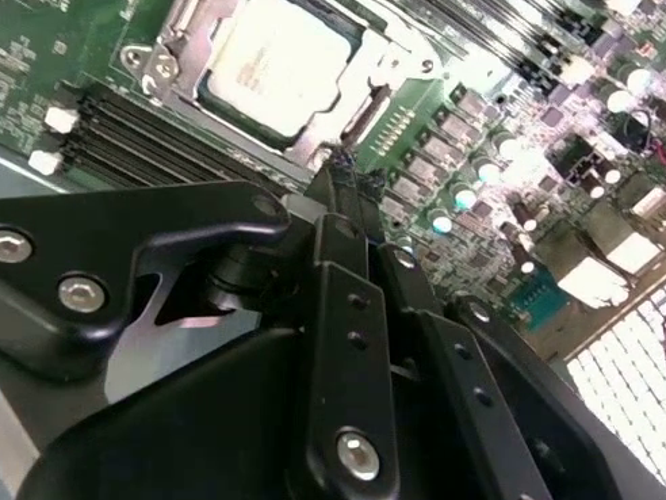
the surface at (358, 122) distance from viewpoint:
21 cm
more distant: the surface at (529, 168) or the cpu cover seen at (171, 34):
the surface at (529, 168)
the surface at (467, 350) camera range:
10 cm
the surface at (466, 207) vs the surface at (448, 69) depth delta:
3 cm
closer one (the surface at (352, 19), the surface at (209, 411)):
the surface at (209, 411)
